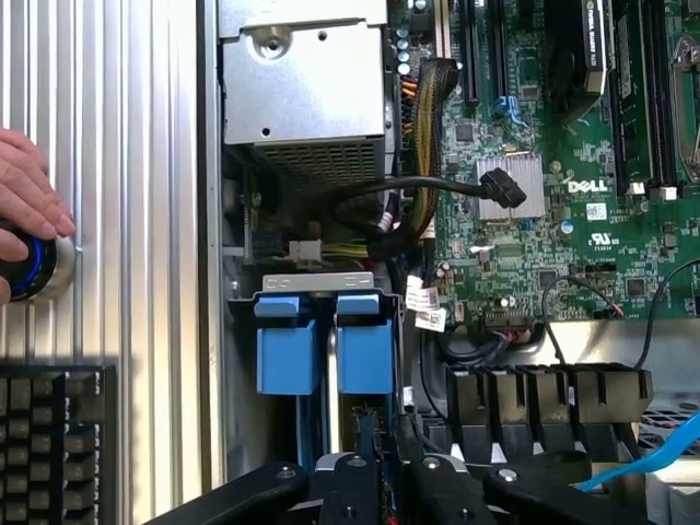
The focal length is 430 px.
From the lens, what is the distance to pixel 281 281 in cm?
17.2

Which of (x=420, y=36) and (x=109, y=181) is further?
(x=109, y=181)

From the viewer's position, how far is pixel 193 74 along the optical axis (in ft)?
1.152

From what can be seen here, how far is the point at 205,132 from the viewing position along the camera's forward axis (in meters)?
0.164

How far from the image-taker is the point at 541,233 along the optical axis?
299mm

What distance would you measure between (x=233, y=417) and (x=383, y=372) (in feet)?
0.222

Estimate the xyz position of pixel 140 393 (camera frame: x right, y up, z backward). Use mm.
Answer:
(-165, -100, -338)

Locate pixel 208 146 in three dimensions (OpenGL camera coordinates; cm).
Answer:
(-5.4, 4.6, -16.4)

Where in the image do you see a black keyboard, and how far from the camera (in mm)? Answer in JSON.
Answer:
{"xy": [54, 436], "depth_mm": 305}

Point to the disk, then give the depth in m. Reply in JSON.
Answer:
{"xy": [287, 359], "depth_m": 0.170}

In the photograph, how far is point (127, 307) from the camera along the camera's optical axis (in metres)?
0.343

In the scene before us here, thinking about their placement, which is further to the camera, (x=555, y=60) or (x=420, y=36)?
(x=420, y=36)

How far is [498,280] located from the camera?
30.0 cm

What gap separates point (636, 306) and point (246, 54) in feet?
0.949

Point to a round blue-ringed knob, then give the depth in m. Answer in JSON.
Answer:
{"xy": [43, 269], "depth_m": 0.323}

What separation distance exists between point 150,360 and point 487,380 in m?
0.257

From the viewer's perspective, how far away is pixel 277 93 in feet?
0.547

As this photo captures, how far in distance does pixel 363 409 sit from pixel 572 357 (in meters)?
0.207

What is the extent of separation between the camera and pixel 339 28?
16.6 cm

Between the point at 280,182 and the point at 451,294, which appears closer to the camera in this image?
the point at 280,182
